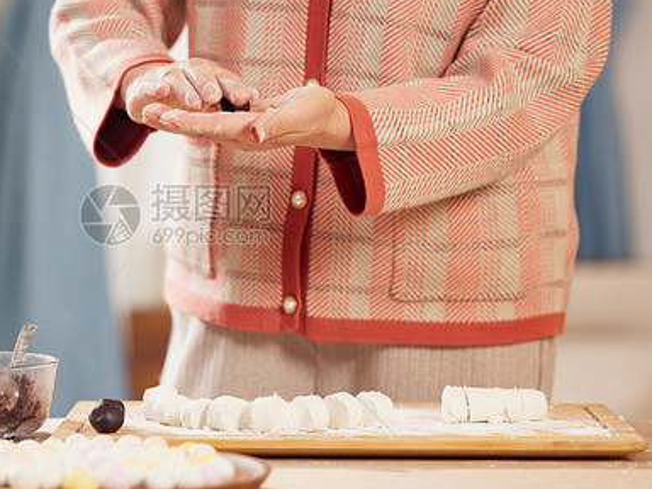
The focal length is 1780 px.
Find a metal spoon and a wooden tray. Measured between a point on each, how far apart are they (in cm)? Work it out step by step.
Metal spoon: at (5, 382), depth ~ 149.0 cm
Wooden tray: at (399, 442), depth ~ 146.8 cm
Offset in the image plane ~ 33.1 cm
Depth offset = 149.0 - 146.8 = 2.2 cm
Distance = sqrt(offset in the image plane**2 + depth offset**2) = sqrt(33.1**2 + 2.2**2) = 33.2 cm
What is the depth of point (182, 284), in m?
1.871
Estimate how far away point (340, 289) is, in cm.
175.3
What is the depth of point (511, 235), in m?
1.760
